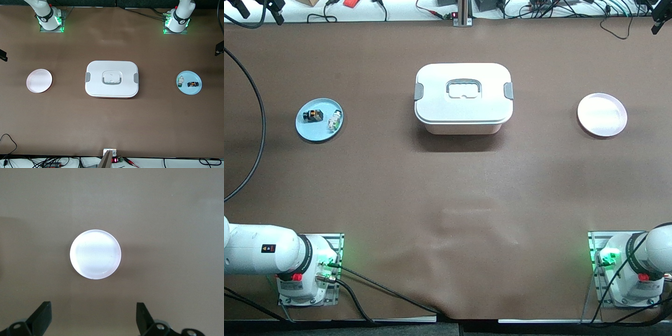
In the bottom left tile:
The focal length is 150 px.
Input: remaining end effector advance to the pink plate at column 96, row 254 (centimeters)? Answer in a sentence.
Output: For the fingertips to be even with the pink plate at column 96, row 254, the arm must advance 38.2 centimeters.
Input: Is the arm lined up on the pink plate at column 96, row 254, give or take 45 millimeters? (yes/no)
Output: Yes.
